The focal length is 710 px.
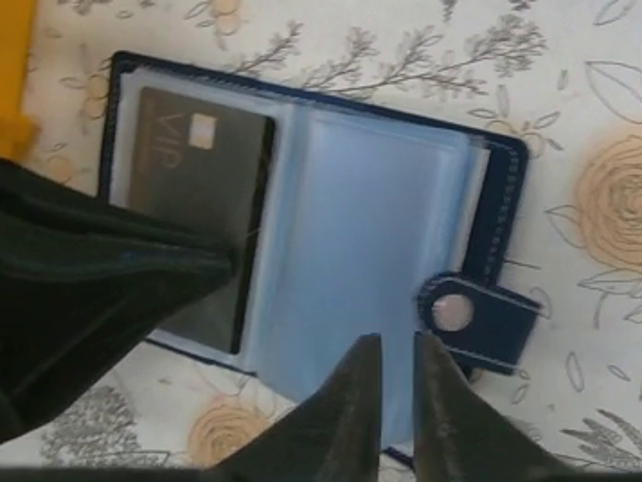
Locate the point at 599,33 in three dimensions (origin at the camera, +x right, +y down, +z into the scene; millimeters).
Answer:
(82, -62, 202)

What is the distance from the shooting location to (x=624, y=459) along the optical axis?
8.40 inches

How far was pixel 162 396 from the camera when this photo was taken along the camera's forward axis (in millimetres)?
280

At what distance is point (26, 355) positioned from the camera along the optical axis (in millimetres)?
198

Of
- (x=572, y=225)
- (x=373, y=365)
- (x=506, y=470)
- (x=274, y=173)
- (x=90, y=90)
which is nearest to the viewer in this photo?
(x=506, y=470)

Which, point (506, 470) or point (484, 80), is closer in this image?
point (506, 470)

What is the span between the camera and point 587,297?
0.21 m

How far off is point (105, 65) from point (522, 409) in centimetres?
19.3

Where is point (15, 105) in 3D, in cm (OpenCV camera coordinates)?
(-11.5, -5.1, 28.2)

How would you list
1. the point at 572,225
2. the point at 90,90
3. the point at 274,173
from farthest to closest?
the point at 90,90
the point at 274,173
the point at 572,225

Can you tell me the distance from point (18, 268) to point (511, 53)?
0.487ft

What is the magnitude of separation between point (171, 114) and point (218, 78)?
0.80 inches

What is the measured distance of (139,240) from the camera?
0.695 ft

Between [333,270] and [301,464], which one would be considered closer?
[301,464]

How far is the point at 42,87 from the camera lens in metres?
0.28

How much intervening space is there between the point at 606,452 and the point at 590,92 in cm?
11.3

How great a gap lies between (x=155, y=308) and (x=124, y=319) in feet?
0.03

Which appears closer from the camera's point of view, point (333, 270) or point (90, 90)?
point (333, 270)

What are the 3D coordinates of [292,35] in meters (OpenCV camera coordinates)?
(-0.009, -0.069, 0.240)

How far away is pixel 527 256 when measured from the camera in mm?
218

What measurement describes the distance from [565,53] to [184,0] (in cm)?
13.2

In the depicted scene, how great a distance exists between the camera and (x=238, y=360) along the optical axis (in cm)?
25.6

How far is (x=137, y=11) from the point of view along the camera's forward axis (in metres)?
0.26
